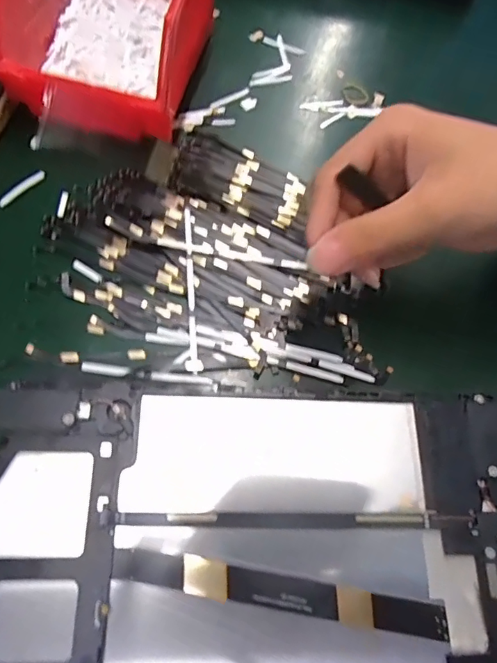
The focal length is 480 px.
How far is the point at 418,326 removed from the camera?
0.32m

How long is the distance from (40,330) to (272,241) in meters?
0.14

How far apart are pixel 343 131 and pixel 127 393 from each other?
0.24m

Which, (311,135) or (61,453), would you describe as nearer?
(61,453)

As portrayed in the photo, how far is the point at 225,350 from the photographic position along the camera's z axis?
0.852ft

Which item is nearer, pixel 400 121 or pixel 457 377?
pixel 400 121

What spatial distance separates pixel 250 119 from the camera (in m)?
0.34

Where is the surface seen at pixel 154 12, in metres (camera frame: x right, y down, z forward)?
(-0.062, -0.209, 0.343)

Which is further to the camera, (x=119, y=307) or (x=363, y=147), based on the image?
(x=119, y=307)

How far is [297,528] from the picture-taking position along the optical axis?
0.20 metres

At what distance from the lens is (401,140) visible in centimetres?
21.6

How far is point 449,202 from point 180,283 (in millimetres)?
144

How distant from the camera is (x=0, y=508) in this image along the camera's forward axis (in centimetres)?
19.5

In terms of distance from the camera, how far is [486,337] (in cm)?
31.2

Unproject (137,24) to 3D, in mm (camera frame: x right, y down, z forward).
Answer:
(-72, -197, 337)

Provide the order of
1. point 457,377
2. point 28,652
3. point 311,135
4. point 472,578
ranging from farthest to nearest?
point 311,135 > point 457,377 > point 472,578 > point 28,652

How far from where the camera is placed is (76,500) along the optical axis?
7.79 inches

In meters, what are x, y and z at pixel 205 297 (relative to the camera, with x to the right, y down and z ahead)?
(-0.024, -0.018, 0.273)

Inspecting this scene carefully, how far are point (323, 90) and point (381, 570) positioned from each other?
320mm

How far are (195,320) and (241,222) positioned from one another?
0.07 m

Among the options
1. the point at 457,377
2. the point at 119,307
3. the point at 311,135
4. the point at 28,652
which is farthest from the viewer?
the point at 311,135

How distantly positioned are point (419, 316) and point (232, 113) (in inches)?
7.38

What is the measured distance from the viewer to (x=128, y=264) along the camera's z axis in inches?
11.05
